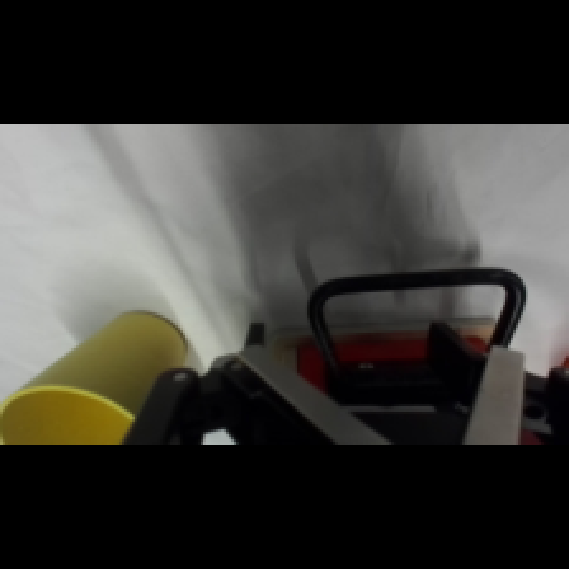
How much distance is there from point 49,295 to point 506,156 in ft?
0.960

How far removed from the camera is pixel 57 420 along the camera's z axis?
17.5 centimetres

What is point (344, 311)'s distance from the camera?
0.207m

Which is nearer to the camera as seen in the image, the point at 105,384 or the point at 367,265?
the point at 105,384

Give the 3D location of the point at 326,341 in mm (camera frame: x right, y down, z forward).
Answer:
(21, 28, 158)

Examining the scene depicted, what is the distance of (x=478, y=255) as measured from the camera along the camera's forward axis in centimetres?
18.8

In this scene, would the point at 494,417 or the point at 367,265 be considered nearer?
the point at 494,417

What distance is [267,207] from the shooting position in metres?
0.180

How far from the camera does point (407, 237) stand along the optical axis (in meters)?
0.185

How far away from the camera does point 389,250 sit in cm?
18.8

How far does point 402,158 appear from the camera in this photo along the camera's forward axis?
0.166 m

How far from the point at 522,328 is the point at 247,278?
0.189m

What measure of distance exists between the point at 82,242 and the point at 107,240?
0.054 ft

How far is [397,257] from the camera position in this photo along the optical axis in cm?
19.0

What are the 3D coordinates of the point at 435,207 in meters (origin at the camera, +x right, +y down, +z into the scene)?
(0.086, -0.047, 0.177)

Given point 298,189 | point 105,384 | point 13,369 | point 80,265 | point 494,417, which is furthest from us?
point 13,369

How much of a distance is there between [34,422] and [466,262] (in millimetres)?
261
